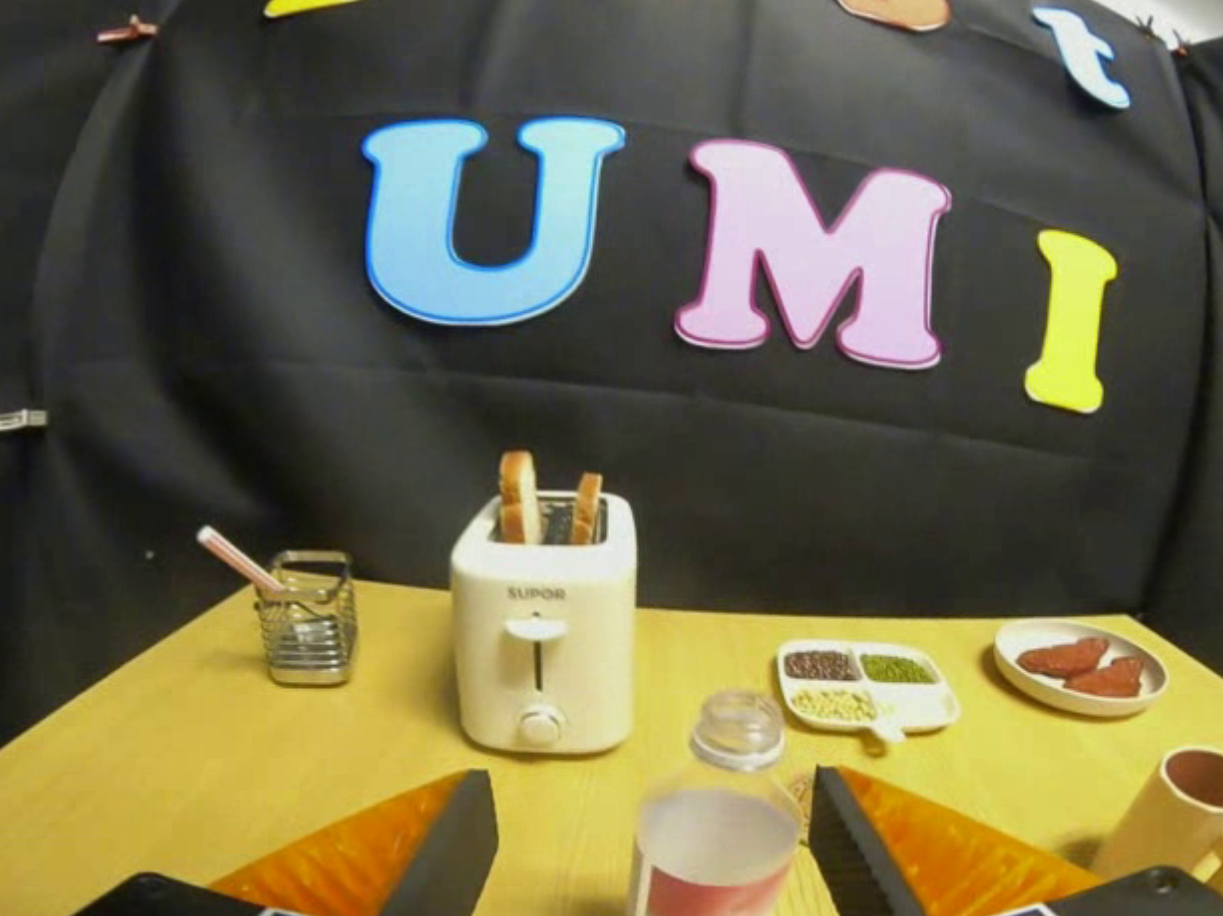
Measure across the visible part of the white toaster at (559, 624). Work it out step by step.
Physical size ≈ 11.1 cm
Edges: (453, 624), (633, 624)
Apparent size = 633 − 453 = 180 px
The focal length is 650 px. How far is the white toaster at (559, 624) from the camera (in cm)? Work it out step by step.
Depth = focal length × physical size ÷ apparent size = 650 × 11.1 ÷ 180 = 40.1 cm
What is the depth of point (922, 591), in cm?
83.4
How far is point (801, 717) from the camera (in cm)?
47.8
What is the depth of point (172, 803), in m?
0.27
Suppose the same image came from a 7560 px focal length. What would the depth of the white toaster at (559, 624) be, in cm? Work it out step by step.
Depth = focal length × physical size ÷ apparent size = 7560 × 11.1 ÷ 180 = 466.2 cm
